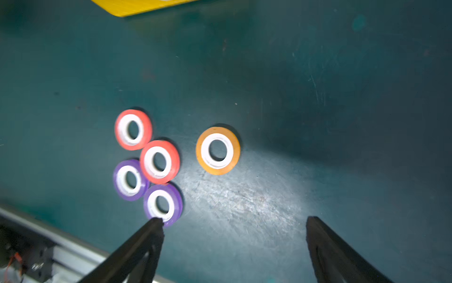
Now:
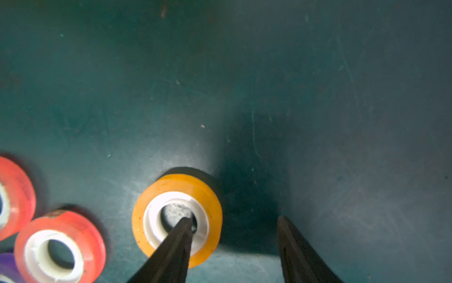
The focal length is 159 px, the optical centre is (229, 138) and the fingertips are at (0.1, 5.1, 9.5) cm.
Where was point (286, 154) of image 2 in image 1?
[277, 122]
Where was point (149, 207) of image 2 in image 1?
[205, 139]
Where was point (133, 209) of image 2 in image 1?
[197, 140]
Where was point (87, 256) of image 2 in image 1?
[172, 162]
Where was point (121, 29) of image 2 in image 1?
[203, 55]
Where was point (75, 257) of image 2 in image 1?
[167, 162]
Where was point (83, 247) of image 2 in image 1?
[171, 157]
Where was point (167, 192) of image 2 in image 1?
[215, 133]
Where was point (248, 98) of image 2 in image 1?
[260, 92]
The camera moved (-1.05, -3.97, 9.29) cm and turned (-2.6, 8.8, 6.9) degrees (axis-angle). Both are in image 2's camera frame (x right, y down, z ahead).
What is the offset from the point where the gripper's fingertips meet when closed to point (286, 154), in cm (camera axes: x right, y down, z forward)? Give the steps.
Same point in image 1: (277, 122)
Lens distortion: small, but non-square pixels can throw off triangulation
Depth by eye ~ 9.7 cm
Right of the camera = (x - centre x) * depth / focal length = (286 - 229) * 9.7 / 159 = 3.5 cm
Down from the camera = (y - centre y) * depth / focal length = (154 - 138) * 9.7 / 159 = 1.0 cm
From the fingertips = (right, down, depth) - fingertips = (3.5, 1.0, 9.7) - (0.1, 5.1, 9.5) = (3.4, -4.1, 0.2) cm
If I closed now, would that point be between the fingertips? no
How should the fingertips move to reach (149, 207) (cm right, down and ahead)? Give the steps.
Same point in image 1: (205, 139)
Lens distortion: small
Without the rotation = (205, 139) rotated by (2.6, -8.8, -6.9) degrees = (179, 136)
Parallax in y = 136 - 207 = -71 px
Pixels from centre = 136 - 138 = -2 px
Depth = (focal length * move down - pixels from centre * move ahead) / parallax = (159 * (-3.97) - (-2) * 9.29) / (-71) = (-631.23 - (-18.58)) / (-71) = -612.65 / (-71) = 8.6 cm
Right of the camera ~ -4.4 cm
Down from the camera ~ 3.5 cm
From the fingertips = (right, down, depth) - fingertips = (-4.4, 3.5, 8.6) - (0.1, 5.1, 9.5) = (-4.5, -1.6, -0.9) cm
If I closed now, would that point be between the fingertips? maybe
